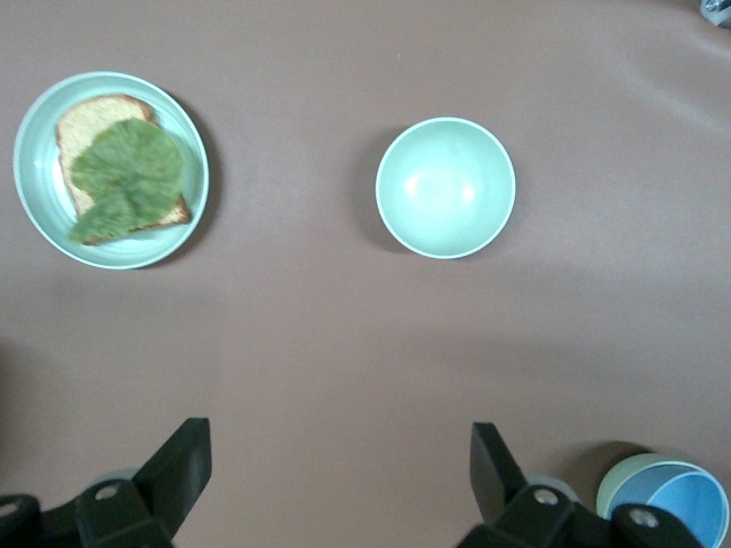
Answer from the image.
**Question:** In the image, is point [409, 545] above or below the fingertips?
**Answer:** In the image, point [409, 545] is below the fingertips.

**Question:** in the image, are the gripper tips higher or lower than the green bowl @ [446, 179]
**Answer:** In the image, the gripper tips appear lower than the green bowl @ [446, 179].

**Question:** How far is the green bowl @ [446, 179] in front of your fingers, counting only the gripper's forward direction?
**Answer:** 31.8 centimeters from the fingertips.

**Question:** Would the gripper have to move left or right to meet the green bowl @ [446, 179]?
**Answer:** My answer: right.

